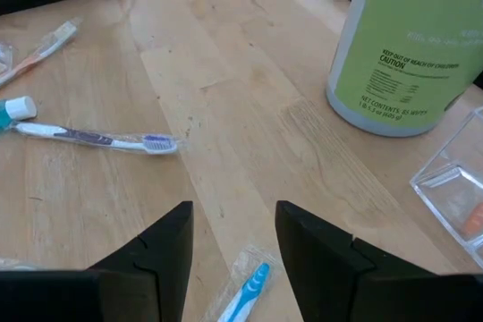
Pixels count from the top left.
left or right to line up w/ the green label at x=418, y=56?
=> right
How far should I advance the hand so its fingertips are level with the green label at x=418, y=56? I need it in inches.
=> 4.4
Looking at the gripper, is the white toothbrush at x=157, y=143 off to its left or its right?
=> left
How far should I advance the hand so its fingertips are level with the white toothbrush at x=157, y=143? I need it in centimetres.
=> 14.8
